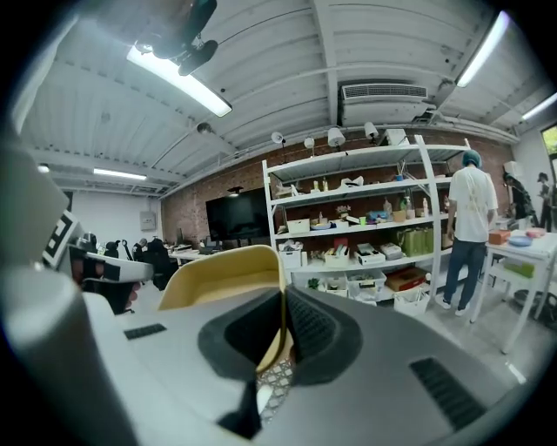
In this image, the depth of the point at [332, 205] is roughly 76 inches.
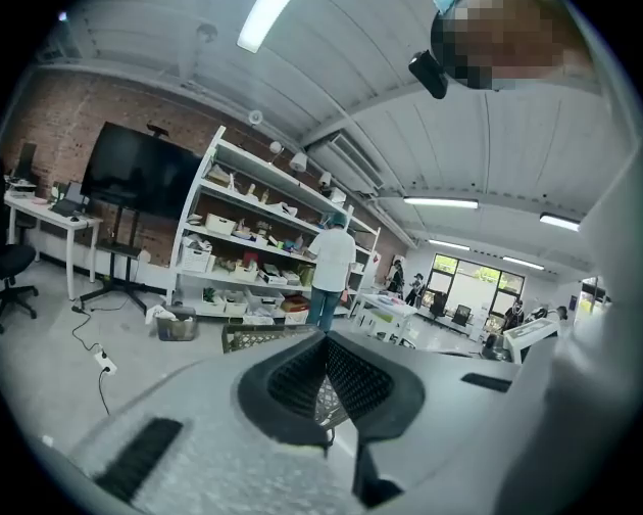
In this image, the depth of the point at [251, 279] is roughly 62 inches.
